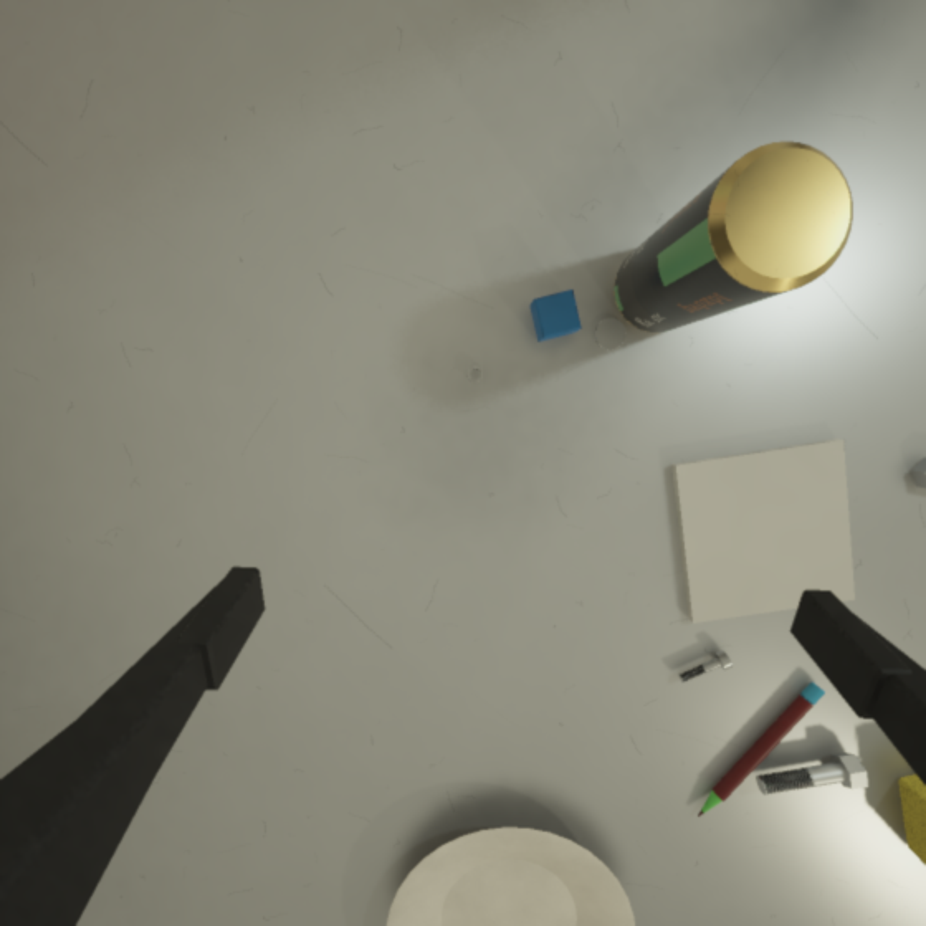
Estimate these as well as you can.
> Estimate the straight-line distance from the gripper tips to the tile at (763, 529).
about 29.2 cm
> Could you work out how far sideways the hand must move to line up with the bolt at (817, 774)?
right: 21.5 cm
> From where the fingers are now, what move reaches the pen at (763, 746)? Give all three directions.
right: 18.1 cm, down: 24.4 cm, forward: 17.3 cm
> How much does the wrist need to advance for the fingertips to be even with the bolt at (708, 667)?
about 18.7 cm
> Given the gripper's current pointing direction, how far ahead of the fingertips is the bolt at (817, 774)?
about 16.5 cm
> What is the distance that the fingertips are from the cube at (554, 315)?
about 23.3 cm
